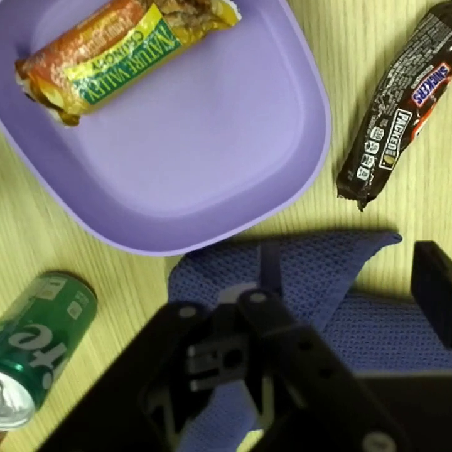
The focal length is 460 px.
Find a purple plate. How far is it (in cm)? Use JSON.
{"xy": [209, 157], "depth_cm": 30.9}
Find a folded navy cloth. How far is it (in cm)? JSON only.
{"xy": [375, 334], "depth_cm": 33.2}
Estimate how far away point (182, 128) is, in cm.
30.1
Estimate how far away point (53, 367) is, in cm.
30.2
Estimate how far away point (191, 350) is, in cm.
10.8
